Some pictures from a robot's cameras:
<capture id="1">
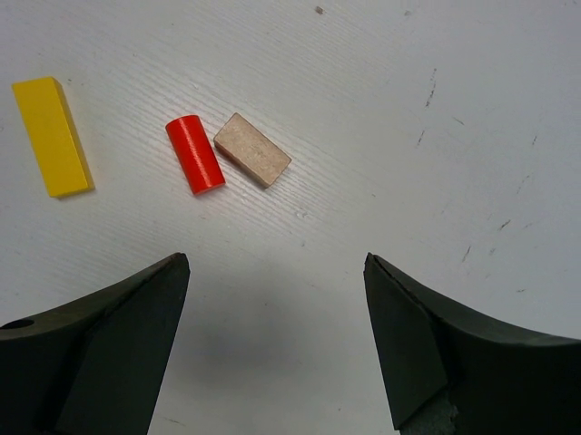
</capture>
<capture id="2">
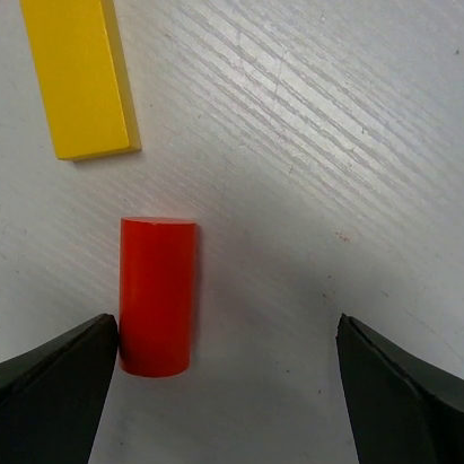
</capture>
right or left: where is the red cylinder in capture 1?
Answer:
left
